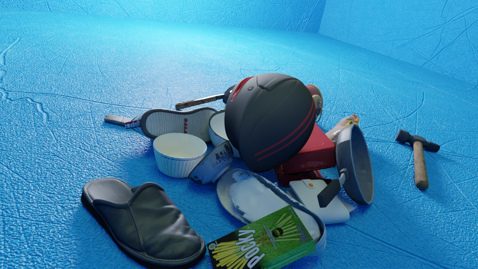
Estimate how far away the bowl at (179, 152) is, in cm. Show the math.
Edge pixels: (153, 149), (206, 149)
Physical span ≈ 11.7 cm
Span in pixels = 206 − 153 = 53 px
Focal length ≈ 340 px
Distance = focal length × physical span ÷ span in pixels = 340 × 11.7 ÷ 53 = 75.1 cm
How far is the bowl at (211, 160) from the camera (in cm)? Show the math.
Edge pixels: (231, 146), (196, 182)
Physical span ≈ 10.5 cm
Span in pixels = √((231 − 196)² + (182 − 146)²) = 50 px
Distance = focal length × physical span ÷ span in pixels = 340 × 10.5 ÷ 50 = 71.4 cm
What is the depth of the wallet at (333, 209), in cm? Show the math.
Edge pixels: (295, 180), (346, 221)
Physical span ≈ 13.4 cm
Span in pixels = √((346 − 295)² + (221 − 180)²) = 65 px
Distance = focal length × physical span ÷ span in pixels = 340 × 13.4 ÷ 65 = 70.1 cm
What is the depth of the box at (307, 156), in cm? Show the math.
Edge pixels: (325, 133), (279, 184)
Physical span ≈ 16.3 cm
Span in pixels = √((325 − 279)² + (184 − 133)²) = 69 px
Distance = focal length × physical span ÷ span in pixels = 340 × 16.3 ÷ 69 = 80.3 cm
